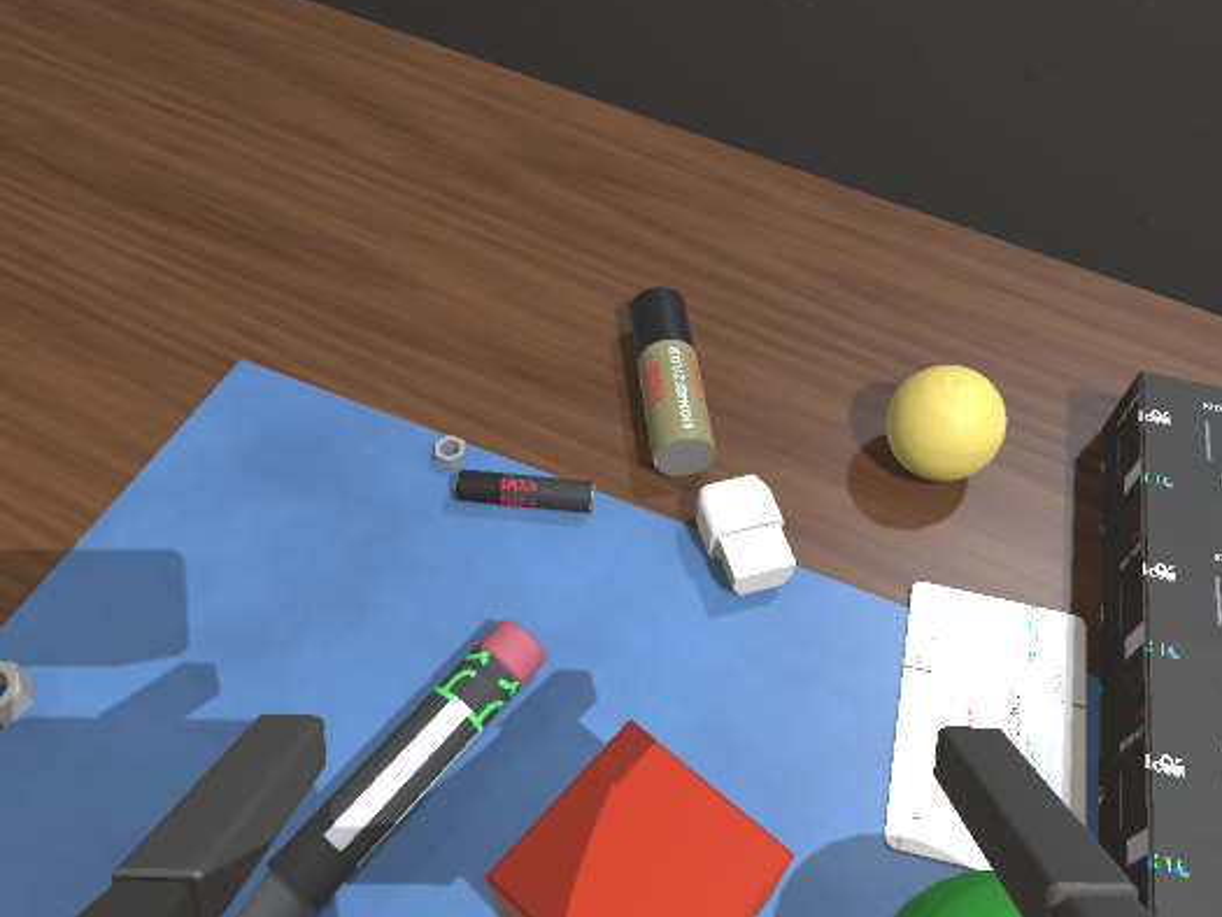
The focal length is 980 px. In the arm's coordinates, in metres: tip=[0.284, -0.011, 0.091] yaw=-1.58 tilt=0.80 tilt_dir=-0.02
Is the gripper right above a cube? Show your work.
Cube: pixel (636, 885)
Where the gripper would land if lowered vertically: (625, 898)
Error right in the image: about 0.002 m
Error up in the image: about 0.003 m
Image right, in the arm's axes = (cos(yaw), sin(yaw)) = (cos(-1.58), sin(-1.58)) = (-0.009, -1.000)
Image up, in the arm's axes = (-sin(yaw), cos(yaw)) = (1.000, -0.009)
Move = error right * image right + error up * image up = 0.002 * (-0.009, -1.000) + 0.003 * (1.000, -0.009) = (0.003, -0.002) m
New position = tip + move = (0.284, -0.011) + (0.003, -0.002) = (0.287, -0.013) m
Length of the move = sqrt(0.003^2 + (-0.002)^2) = 0.004 m
Lined up (within 0.02 m)? 0.004 < 0.02, so yes
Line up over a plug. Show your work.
Plug: pixel (746, 534)
Where the gripper would land if lowered vertically: (625, 898)
Error right in the image: about 0.035 m
Error up in the image: about 0.116 m
Image right, in the arm's axes = (cos(yaw), sin(yaw)) = (cos(-1.58), sin(-1.58)) = (-0.009, -1.000)
Image up, in the arm's axes = (-sin(yaw), cos(yaw)) = (1.000, -0.009)
Move = error right * image right + error up * image up = 0.035 * (-0.009, -1.000) + 0.116 * (1.000, -0.009) = (0.116, -0.036) m
New position = tip + move = (0.284, -0.011) + (0.116, -0.036) = (0.400, -0.047) m
Length of the move = sqrt(0.116^2 + (-0.036)^2) = 0.121 m
Lined up before the move (within 0.02 m)? 0.121 >= 0.02, so no
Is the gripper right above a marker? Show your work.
Marker: pixel (375, 799)
Where the gripper would land if lowered vertically: (625, 898)
Error right in the image: about -0.065 m
Error up in the image: about 0.030 m
Image right, in the arm's axes = (cos(yaw), sin(yaw)) = (cos(-1.58), sin(-1.58)) = (-0.009, -1.000)
Image up, in the arm's axes = (-sin(yaw), cos(yaw)) = (1.000, -0.009)
Move = error right * image right + error up * image up = -0.065 * (-0.009, -1.000) + 0.030 * (1.000, -0.009) = (0.031, 0.065) m
New position = tip + move = (0.284, -0.011) + (0.031, 0.065) = (0.315, 0.054) m
Length of the move = sqrt(0.031^2 + 0.065^2) = 0.072 m
Lined up (within 0.02 m)? 0.072 >= 0.02, so no
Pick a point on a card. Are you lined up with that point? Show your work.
Card: pixel (983, 683)
Where the gripper would land if lowered vertically: (625, 898)
Error right in the image: about 0.105 m
Error up in the image: about 0.074 m
Image right, in the arm's axes = (cos(yaw), sin(yaw)) = (cos(-1.58), sin(-1.58)) = (-0.009, -1.000)
Image up, in the arm's axes = (-sin(yaw), cos(yaw)) = (1.000, -0.009)
Move = error right * image right + error up * image up = 0.105 * (-0.009, -1.000) + 0.074 * (1.000, -0.009) = (0.073, -0.106) m
New position = tip + move = (0.284, -0.011) + (0.073, -0.106) = (0.357, -0.117) m
Length of the move = sqrt(0.073^2 + (-0.106)^2) = 0.129 m
Lined up (within 0.02 m)? 0.129 >= 0.02, so no
